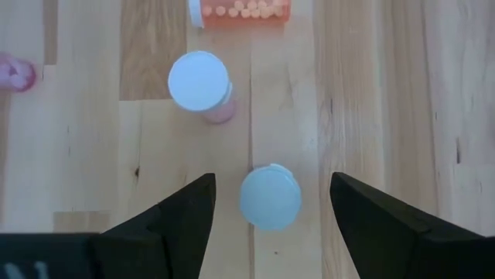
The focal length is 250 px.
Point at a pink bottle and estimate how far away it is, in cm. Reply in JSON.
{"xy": [203, 85], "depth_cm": 10.7}
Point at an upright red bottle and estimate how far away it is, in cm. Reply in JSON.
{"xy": [269, 197], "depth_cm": 10.3}
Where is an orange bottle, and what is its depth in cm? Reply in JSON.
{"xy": [240, 11], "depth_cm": 16.9}
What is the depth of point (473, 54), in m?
0.167
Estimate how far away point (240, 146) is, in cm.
16.6
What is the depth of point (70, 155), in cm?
16.7
